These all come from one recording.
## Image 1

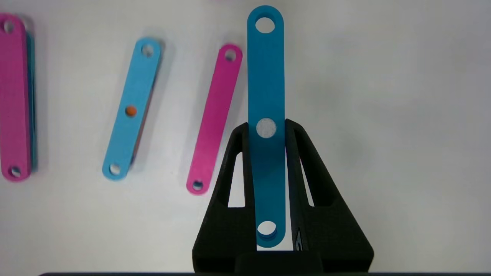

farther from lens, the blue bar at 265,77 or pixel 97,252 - pixel 97,252
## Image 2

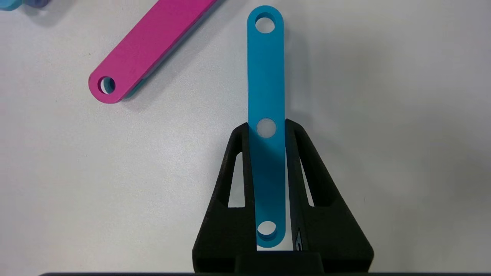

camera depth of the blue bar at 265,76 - 127 mm
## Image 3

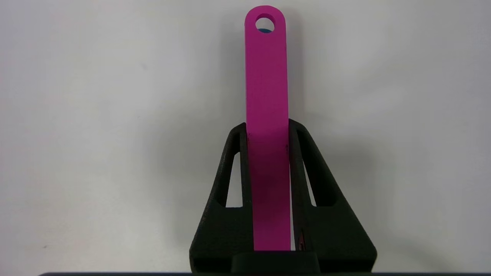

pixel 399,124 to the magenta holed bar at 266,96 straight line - 75 mm
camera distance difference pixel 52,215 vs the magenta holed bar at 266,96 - 22 mm
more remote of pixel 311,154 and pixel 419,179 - pixel 419,179
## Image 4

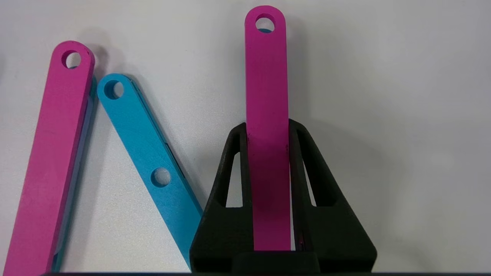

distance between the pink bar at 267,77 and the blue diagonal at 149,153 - 69 mm
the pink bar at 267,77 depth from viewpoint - 118 mm
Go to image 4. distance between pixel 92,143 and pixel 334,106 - 131 mm
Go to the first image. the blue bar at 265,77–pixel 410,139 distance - 188 mm
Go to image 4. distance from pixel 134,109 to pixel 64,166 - 43 mm
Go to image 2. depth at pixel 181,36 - 131 mm
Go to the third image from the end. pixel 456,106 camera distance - 146 mm
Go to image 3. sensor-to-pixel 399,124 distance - 134 mm
